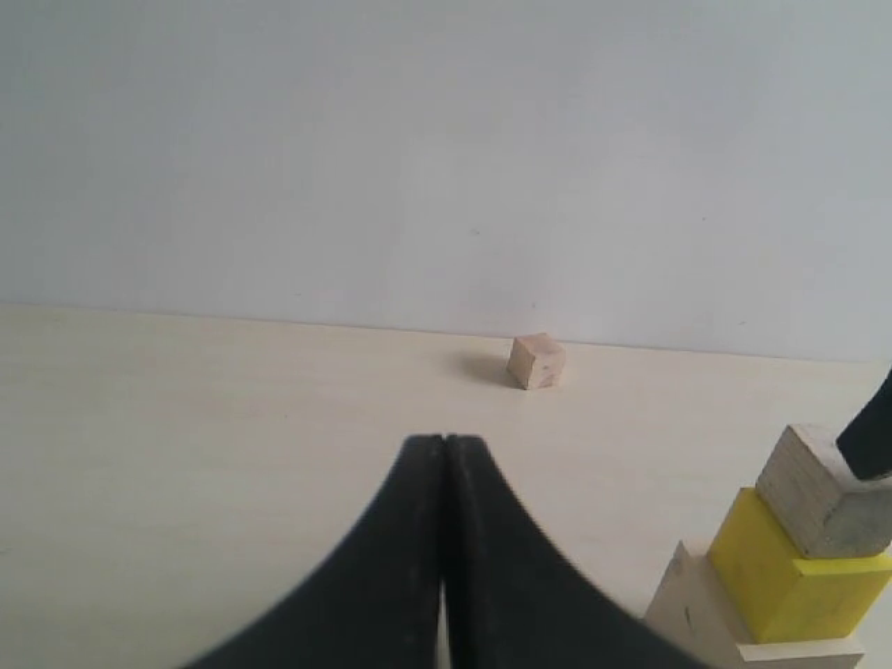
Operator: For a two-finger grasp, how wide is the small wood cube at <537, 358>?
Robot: roughly 56 mm
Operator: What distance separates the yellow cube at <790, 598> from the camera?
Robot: roughly 361 mm
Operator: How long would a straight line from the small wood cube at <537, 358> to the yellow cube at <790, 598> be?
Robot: roughly 337 mm
